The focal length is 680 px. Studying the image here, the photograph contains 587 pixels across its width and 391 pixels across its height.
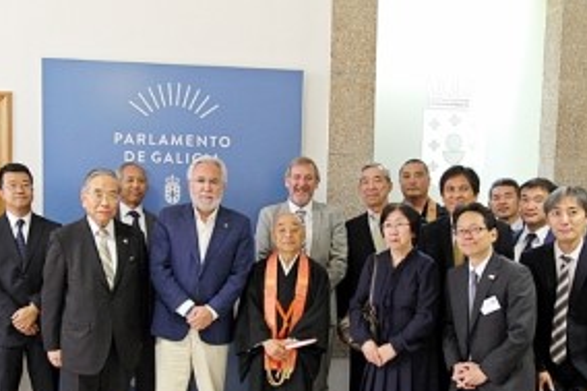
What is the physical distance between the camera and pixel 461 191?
12.5 feet

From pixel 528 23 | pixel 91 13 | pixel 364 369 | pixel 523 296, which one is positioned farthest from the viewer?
pixel 528 23

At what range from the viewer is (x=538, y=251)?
331 cm

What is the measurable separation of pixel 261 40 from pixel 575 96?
2.13 m

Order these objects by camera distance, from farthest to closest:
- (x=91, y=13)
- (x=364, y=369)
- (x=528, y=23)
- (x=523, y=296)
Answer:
(x=528, y=23) → (x=91, y=13) → (x=364, y=369) → (x=523, y=296)

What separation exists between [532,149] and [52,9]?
3529 mm

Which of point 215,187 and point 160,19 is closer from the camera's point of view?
point 215,187

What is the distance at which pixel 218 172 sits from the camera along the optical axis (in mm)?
3535

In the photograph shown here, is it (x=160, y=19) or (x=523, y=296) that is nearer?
(x=523, y=296)

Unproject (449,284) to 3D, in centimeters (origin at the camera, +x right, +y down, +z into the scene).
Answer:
(75, 43, 327)

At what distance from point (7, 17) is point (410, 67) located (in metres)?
3.00

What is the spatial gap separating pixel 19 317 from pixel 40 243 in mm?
420

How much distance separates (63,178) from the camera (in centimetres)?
420

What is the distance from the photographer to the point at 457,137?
567 cm

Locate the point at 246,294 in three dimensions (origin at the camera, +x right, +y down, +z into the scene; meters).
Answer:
(-0.25, 0.53, 3.55)

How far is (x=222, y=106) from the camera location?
14.2 ft

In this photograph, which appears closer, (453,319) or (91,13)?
(453,319)

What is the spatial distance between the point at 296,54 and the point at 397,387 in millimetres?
2195

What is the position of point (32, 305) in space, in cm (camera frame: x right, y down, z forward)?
(-137, 58, 352)

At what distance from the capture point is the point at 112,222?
3481mm

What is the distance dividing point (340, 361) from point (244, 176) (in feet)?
4.48

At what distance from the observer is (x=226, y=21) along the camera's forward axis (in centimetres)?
436

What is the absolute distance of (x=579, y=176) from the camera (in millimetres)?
4689
